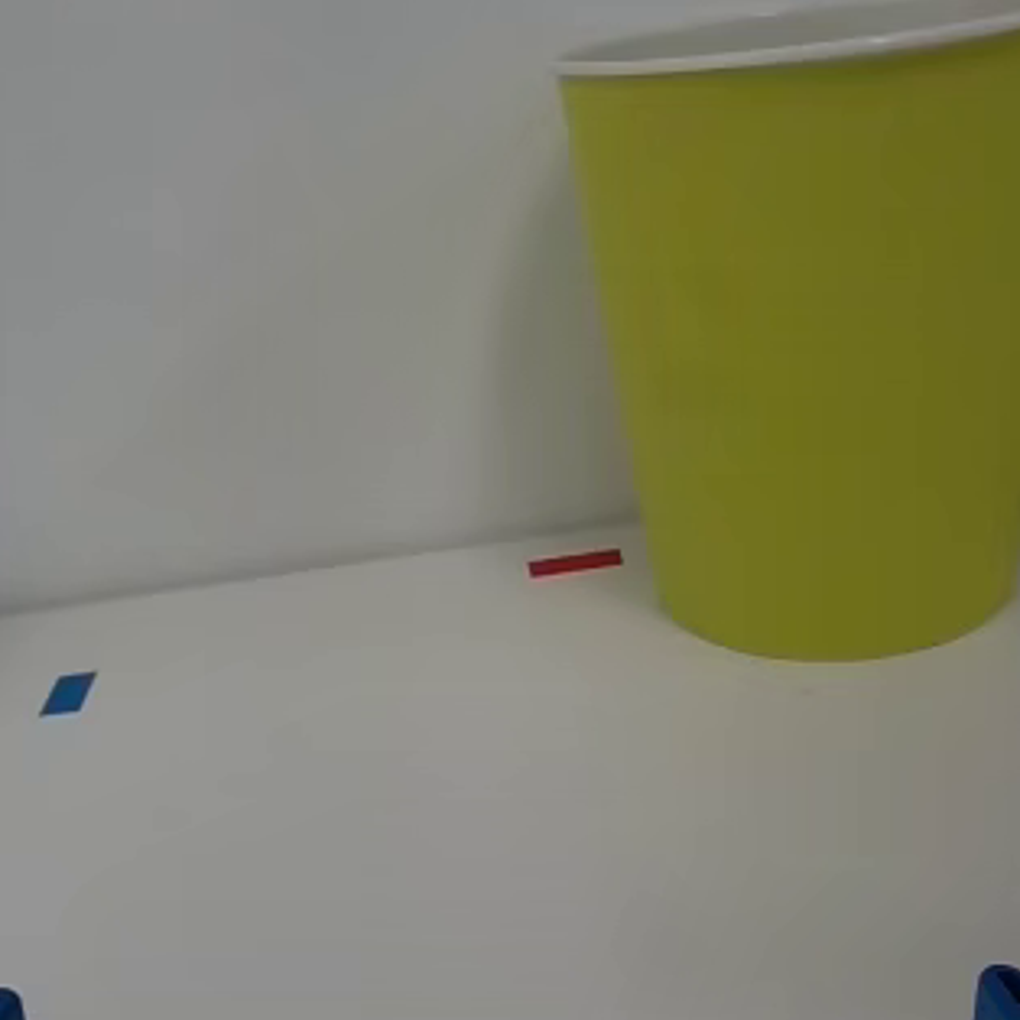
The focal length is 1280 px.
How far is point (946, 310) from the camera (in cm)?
43.6
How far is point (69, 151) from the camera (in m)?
0.572
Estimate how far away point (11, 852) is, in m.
0.480
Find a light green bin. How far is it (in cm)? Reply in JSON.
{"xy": [839, 355], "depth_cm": 44.4}
